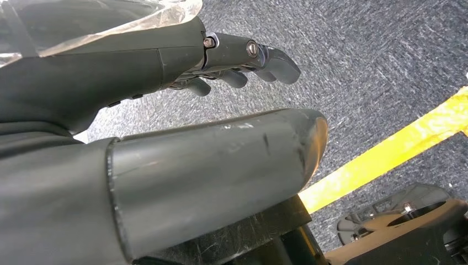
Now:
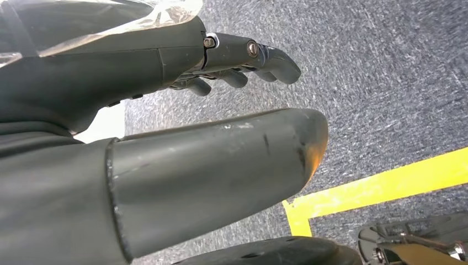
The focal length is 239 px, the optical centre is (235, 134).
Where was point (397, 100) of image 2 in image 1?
[341, 99]
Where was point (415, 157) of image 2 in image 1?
[367, 145]
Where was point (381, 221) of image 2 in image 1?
[353, 209]
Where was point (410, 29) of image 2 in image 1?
[338, 41]
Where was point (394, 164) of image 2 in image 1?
[352, 155]
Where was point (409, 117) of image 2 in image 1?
[354, 112]
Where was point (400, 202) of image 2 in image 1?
[364, 188]
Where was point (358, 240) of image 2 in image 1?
[338, 233]
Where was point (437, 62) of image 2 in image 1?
[365, 63]
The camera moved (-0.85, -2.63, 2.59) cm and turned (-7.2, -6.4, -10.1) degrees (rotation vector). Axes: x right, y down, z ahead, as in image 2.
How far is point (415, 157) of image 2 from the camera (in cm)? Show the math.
Match in image 1: (367, 145)
Lens distortion: small
With the camera's turn undone = (367, 145) rotated by (7.2, 6.4, 10.1) degrees = (402, 142)
Parallax in y = 142 − 157 = -15 px
Pixels from centre = 142 − 134 = 8 px
Depth = (focal length × move down − pixels from centre × move ahead) ÷ parallax = (239 × (-2.63) − 8 × 2.59) ÷ (-15) = (-628.57 − 20.72) ÷ (-15) = -649.29 ÷ (-15) = 43.3 cm
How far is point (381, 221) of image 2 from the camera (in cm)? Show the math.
Match in image 1: (353, 209)
Lens distortion: small
With the camera's turn undone = (353, 209) rotated by (7.2, 6.4, 10.1) degrees = (370, 203)
Parallax in y = 203 − 221 = -18 px
Pixels from centre = 203 − 134 = 69 px
Depth = (focal length × move down − pixels from centre × move ahead) ÷ parallax = (239 × (-2.63) − 69 × 2.59) ÷ (-18) = (-628.57 − 178.71) ÷ (-18) = -807.28 ÷ (-18) = 44.8 cm
